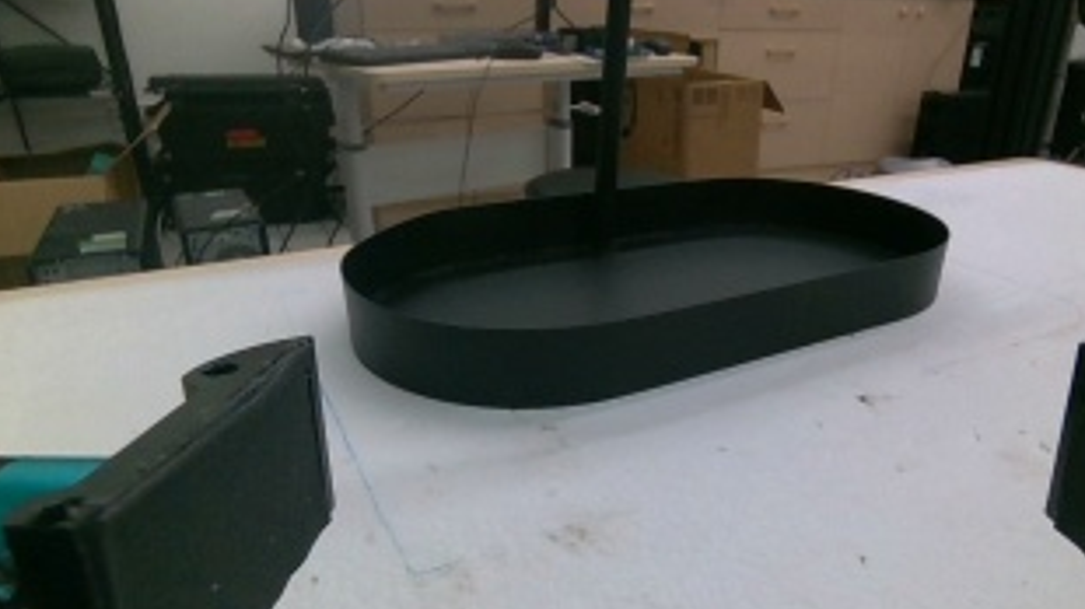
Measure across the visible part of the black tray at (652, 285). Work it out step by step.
Physical span ≈ 25.7 cm
Edges: (350, 326), (944, 254)
Span in the image = sqrt((944 - 350)^2 + (326 - 254)^2) = 598 px
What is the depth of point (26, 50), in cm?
234.4
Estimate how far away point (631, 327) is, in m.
0.26
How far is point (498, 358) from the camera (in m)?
0.26
